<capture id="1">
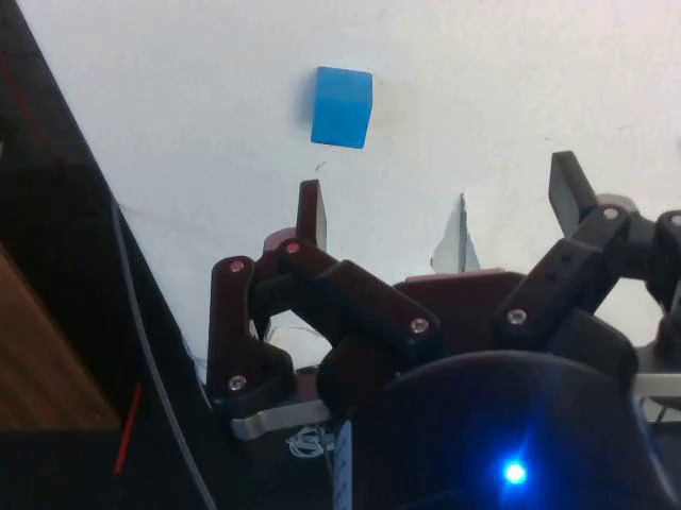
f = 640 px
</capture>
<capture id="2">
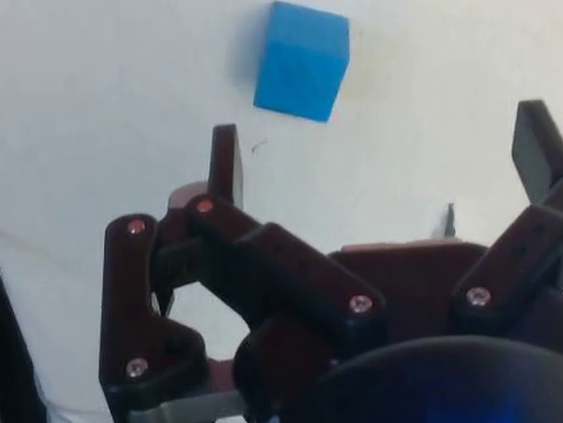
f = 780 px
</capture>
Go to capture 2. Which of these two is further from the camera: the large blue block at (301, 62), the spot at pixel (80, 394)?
spot at pixel (80, 394)

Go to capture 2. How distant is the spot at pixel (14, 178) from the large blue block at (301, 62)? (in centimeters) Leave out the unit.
25.4

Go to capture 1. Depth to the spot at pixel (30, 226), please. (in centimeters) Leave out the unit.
174.5

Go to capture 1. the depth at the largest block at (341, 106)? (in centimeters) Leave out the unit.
55.5

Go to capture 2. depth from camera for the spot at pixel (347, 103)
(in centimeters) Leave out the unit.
53.2

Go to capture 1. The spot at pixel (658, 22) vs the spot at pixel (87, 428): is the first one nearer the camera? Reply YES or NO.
YES

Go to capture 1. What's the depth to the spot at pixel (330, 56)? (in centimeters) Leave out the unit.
57.1

